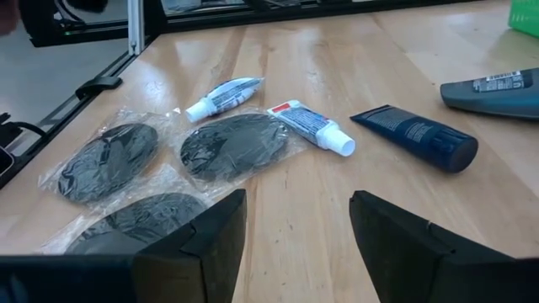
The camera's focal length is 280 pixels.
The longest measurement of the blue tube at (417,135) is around 9.7 centimetres.
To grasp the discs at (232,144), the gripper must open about 9.8 centimetres.
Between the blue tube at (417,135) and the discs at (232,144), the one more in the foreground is the blue tube.
